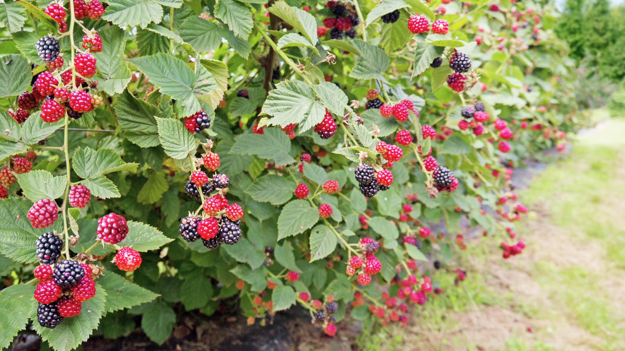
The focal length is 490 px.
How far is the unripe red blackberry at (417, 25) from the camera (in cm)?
51.3
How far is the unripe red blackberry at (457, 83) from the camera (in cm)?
54.5
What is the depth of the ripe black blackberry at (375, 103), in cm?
59.1
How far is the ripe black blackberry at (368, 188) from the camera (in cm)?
45.4
